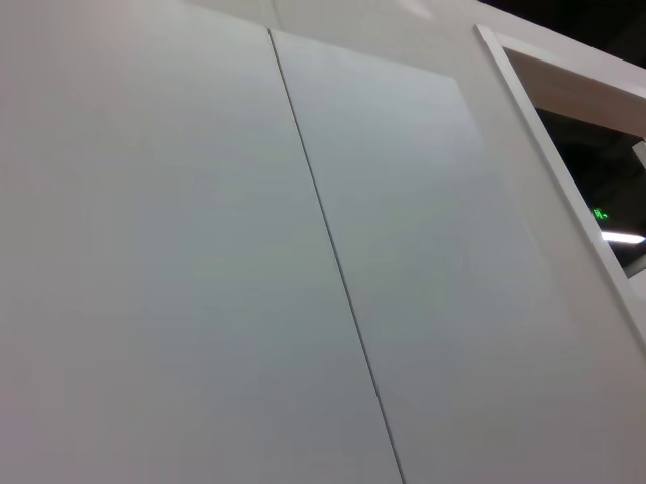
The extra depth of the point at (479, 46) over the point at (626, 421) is 46.5 centimetres.
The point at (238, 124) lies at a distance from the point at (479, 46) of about 81.0 centimetres.
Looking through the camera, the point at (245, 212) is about 69.7 centimetres away.
